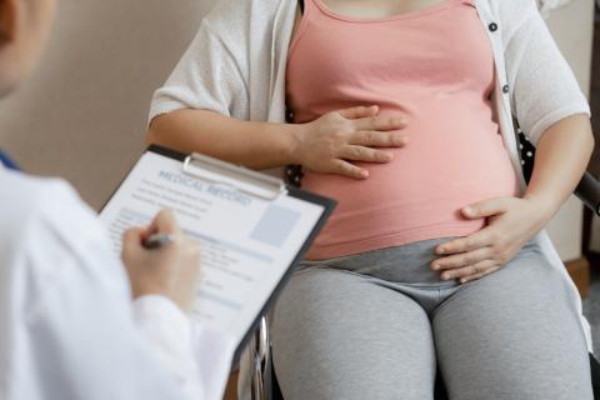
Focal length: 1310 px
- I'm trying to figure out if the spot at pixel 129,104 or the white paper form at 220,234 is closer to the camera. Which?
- The white paper form at 220,234 is the nearer one.
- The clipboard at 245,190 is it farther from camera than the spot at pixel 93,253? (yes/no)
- Yes
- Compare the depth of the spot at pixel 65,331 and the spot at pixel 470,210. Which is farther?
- Probably the spot at pixel 470,210.
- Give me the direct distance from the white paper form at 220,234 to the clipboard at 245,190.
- Looks like 0.2 ft.
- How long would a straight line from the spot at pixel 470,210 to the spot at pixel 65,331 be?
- About 2.4 ft apart.
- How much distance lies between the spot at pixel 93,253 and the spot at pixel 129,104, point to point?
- I'd say 3.1 ft.
